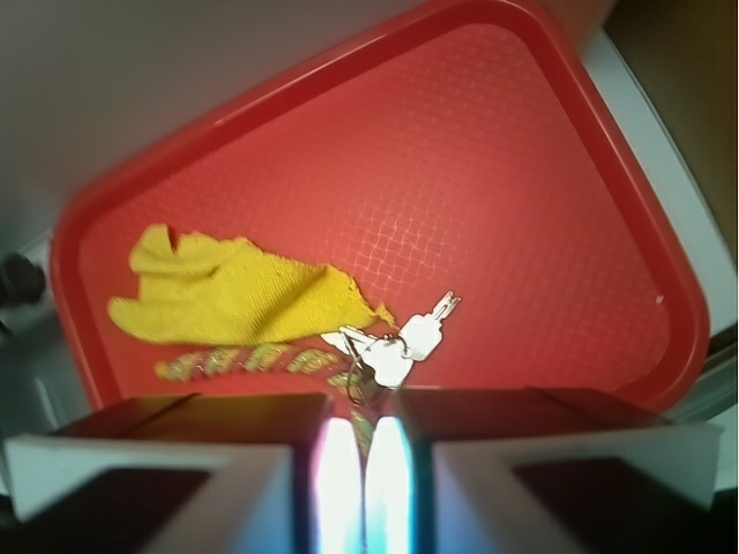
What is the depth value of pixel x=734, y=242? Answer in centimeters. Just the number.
21.7
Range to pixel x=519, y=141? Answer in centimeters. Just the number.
24.5
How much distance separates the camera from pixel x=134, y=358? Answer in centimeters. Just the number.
27.8
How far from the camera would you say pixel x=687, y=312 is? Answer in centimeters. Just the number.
21.5
